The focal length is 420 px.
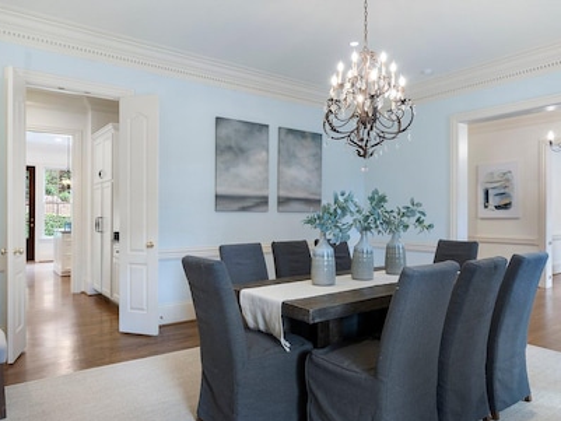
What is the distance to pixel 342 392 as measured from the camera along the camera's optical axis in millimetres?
2024

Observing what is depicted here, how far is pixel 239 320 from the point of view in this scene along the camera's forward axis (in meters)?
2.11

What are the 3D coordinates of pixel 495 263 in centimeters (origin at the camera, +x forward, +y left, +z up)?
(209, -109, -27)

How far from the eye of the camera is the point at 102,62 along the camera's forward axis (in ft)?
13.7

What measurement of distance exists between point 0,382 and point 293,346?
1702 millimetres

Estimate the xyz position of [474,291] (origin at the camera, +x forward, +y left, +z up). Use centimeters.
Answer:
(205, -97, -40)

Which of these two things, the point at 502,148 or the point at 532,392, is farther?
the point at 502,148

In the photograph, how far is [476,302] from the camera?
210cm

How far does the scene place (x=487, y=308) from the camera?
2201 mm

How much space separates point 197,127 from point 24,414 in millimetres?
3144

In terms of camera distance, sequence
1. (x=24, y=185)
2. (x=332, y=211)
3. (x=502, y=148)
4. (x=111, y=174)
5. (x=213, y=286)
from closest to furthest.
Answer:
1. (x=213, y=286)
2. (x=332, y=211)
3. (x=24, y=185)
4. (x=111, y=174)
5. (x=502, y=148)

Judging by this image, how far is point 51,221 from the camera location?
1138 cm

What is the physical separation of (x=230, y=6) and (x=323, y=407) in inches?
121

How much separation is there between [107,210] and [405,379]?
484cm

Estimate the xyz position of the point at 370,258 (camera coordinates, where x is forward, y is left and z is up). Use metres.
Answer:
(2.90, -0.63, -0.33)

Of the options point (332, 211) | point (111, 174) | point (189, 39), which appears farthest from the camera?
point (111, 174)

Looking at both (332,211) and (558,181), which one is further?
(558,181)

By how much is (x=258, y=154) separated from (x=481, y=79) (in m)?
2.77

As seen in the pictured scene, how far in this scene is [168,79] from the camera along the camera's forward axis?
459 centimetres

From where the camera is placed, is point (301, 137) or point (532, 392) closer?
point (532, 392)

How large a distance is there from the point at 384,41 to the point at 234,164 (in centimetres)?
213

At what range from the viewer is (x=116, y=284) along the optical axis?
5.41 meters

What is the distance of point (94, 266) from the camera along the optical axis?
611 centimetres
